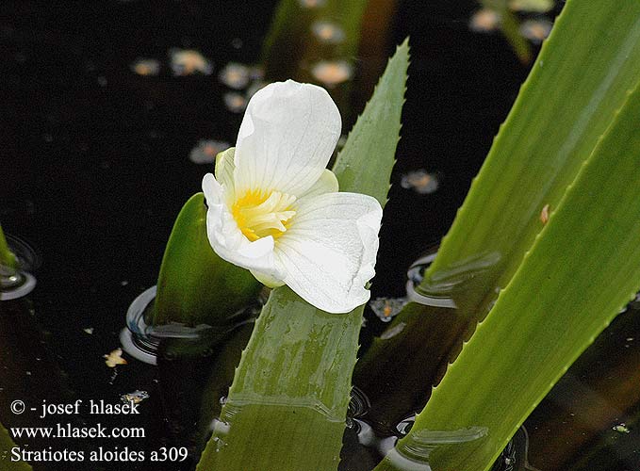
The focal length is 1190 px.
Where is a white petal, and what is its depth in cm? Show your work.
Position in the image: (331, 250)
Edge pixels: (317, 306), (346, 193)
Apparent size = sqrt((346 - 317)**2 + (306 - 193)**2) = 117 px
True size ~ 2.0 cm
Distance = focal length * true size / apparent size = 1190 * 2.0 / 117 = 20.3 cm
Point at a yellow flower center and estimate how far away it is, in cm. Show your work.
Position in the image: (263, 213)
Edge pixels: (234, 218), (294, 211)
Apparent size = sqrt((294 - 234)**2 + (218 - 211)**2) = 60 px
True size ~ 1.1 cm
Distance = focal length * true size / apparent size = 1190 * 1.1 / 60 = 21.8 cm
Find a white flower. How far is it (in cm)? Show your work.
Position in the image: (293, 201)
Edge pixels: (257, 93), (331, 312)
Apparent size = sqrt((331 - 257)**2 + (312 - 93)**2) = 231 px
True size ~ 4.0 cm
Distance = focal length * true size / apparent size = 1190 * 4.0 / 231 = 20.6 cm
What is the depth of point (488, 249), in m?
0.241
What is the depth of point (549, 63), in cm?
22.3
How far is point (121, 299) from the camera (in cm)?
27.1
